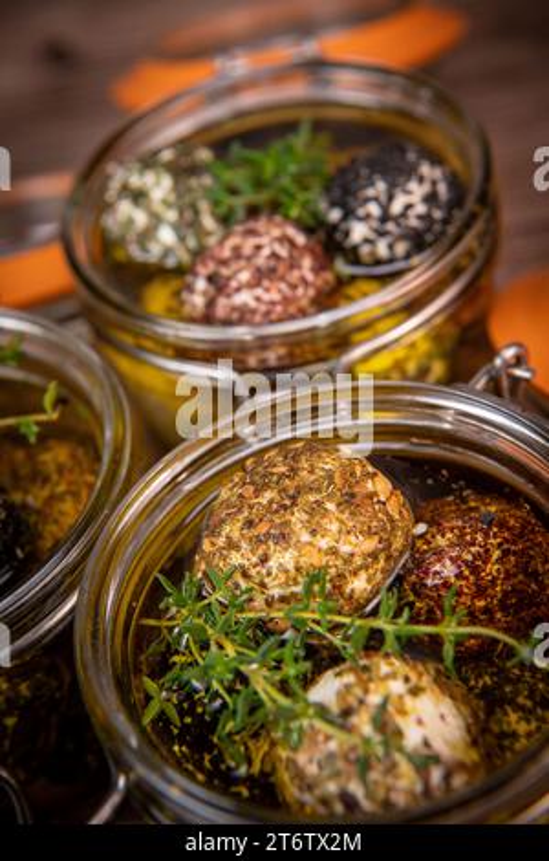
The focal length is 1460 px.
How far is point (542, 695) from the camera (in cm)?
27.4
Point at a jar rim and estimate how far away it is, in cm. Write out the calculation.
Pixel: (326, 316)
Edges: (70, 261), (487, 162)
Span in pixels = √((487 - 70)² + (261 - 162)²) = 429 px
Actual span ≈ 10.3 cm
Depth = focal length × actual span / span in pixels = 1460 × 10.3 / 429 = 35.1 cm
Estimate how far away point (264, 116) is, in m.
0.442
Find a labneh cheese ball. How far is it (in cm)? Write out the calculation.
Pixel: (306, 526)
Edges: (205, 530), (412, 523)
Span in pixels = √((412 - 205)² + (530 - 523)²) = 207 px
Actual span ≈ 4.1 cm
Depth = focal length × actual span / span in pixels = 1460 × 4.1 / 207 = 28.9 cm
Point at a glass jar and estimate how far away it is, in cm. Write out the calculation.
Pixel: (332, 336)
Edges: (79, 284), (493, 204)
Span in pixels = √((493 - 79)² + (284 - 204)²) = 422 px
Actual span ≈ 10.5 cm
Depth = focal length × actual span / span in pixels = 1460 × 10.5 / 422 = 36.3 cm
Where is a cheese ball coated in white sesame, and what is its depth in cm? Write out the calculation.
Pixel: (392, 735)
Edges: (275, 779), (476, 706)
Span in pixels = √((476 - 275)² + (779 - 706)²) = 214 px
Actual span ≈ 3.8 cm
Depth = focal length × actual span / span in pixels = 1460 × 3.8 / 214 = 25.9 cm
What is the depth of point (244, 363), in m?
0.346
